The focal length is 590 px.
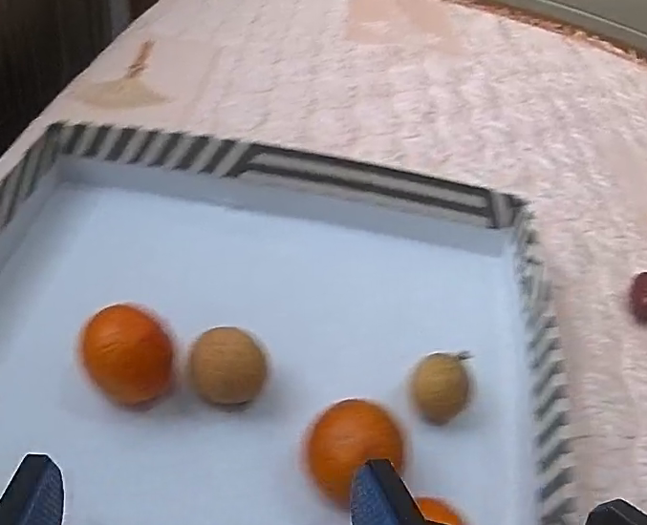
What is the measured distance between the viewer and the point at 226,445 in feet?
0.61

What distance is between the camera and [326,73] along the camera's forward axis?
1.307 ft

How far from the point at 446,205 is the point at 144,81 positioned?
219 millimetres

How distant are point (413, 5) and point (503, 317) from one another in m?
0.40

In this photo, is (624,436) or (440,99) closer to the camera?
(624,436)

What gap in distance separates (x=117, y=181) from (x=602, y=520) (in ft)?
0.80

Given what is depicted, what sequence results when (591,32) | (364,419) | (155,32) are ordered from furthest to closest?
(591,32), (155,32), (364,419)

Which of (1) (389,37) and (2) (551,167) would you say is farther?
(1) (389,37)

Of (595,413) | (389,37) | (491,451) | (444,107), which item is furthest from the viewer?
(389,37)

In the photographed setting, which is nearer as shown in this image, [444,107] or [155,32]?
[444,107]

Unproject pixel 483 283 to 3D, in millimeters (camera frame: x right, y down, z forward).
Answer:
(73, 8, 261)

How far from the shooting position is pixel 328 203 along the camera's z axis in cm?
26.7

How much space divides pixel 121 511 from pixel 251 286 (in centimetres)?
10.7

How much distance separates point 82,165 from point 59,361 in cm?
10.7

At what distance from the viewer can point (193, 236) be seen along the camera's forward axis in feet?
0.84

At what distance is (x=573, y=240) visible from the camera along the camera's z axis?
302mm

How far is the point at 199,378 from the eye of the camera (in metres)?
0.19

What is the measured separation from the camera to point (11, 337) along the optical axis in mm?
201

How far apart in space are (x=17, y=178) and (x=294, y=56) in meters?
0.24

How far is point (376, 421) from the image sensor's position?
0.17m

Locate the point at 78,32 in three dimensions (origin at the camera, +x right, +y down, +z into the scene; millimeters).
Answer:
(-273, -280, 615)

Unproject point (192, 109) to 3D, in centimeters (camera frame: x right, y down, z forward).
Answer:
(-7.6, -9.4, 34.1)

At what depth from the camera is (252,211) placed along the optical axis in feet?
0.89
